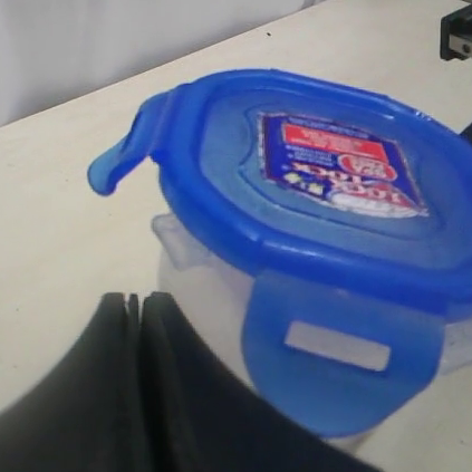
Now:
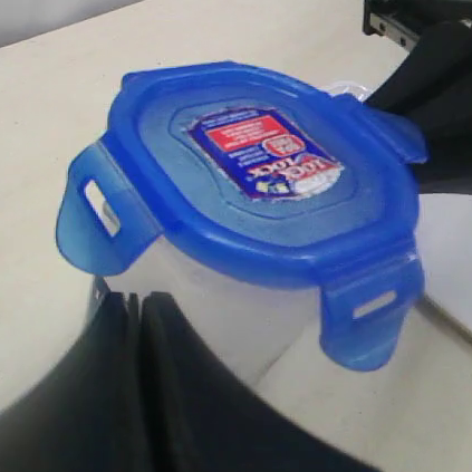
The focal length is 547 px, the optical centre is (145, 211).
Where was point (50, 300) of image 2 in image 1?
hidden
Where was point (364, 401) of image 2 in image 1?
out of view
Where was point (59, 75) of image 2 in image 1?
[108, 131]
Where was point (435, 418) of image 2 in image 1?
out of view
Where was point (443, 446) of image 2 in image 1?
out of view
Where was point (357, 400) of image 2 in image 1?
out of view
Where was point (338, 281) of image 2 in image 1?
moved
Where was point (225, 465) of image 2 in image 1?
on the gripper
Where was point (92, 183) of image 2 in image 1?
moved
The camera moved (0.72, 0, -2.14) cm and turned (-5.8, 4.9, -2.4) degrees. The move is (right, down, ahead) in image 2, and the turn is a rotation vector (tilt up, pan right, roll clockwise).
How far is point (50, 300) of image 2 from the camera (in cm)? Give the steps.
Match in image 1: hidden, so can't triangulate
Depth by eye ~ 31.2 cm
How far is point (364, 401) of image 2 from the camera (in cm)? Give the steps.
Match in image 1: out of view, so can't triangulate
Depth by eye ~ 30.7 cm
